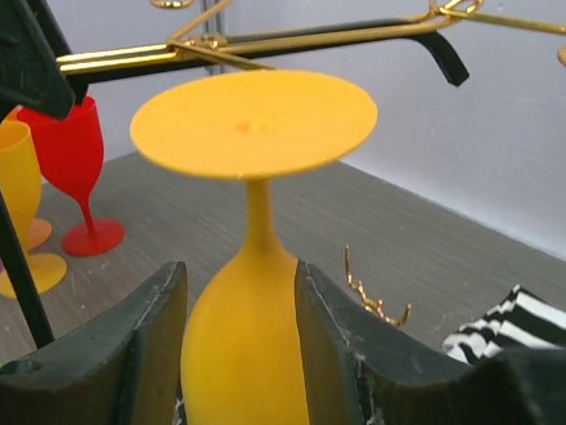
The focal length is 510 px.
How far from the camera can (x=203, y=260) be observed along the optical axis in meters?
0.56

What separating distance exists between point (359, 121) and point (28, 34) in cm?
14.4

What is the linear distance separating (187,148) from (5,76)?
11.4cm

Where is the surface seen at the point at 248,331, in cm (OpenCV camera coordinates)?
(-1.3, 4.4, 18.8)

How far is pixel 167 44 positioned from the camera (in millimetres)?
244

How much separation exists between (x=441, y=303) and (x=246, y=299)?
351mm

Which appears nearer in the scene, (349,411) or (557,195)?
(349,411)

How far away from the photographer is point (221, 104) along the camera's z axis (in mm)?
166

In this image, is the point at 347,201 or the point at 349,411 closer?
the point at 349,411

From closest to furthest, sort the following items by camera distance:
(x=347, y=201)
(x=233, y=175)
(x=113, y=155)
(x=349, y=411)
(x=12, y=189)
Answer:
(x=349, y=411), (x=233, y=175), (x=12, y=189), (x=347, y=201), (x=113, y=155)

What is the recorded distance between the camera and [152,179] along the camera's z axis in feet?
2.37

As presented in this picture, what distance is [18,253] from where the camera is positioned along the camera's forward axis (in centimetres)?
27.0

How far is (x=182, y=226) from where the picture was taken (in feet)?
2.02

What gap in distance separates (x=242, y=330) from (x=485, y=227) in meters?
0.48

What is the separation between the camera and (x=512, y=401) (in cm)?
3.6

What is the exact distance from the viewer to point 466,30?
56.4cm

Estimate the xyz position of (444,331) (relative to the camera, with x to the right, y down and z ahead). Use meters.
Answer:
(0.144, 0.107, 0.465)

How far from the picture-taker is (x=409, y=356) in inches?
3.19

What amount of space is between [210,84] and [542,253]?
1.605 feet

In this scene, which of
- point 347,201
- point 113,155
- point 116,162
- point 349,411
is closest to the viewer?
point 349,411

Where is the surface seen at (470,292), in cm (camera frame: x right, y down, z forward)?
(18.2, 7.8, 50.5)

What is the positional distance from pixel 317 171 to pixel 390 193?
113mm

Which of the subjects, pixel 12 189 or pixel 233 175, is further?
pixel 12 189
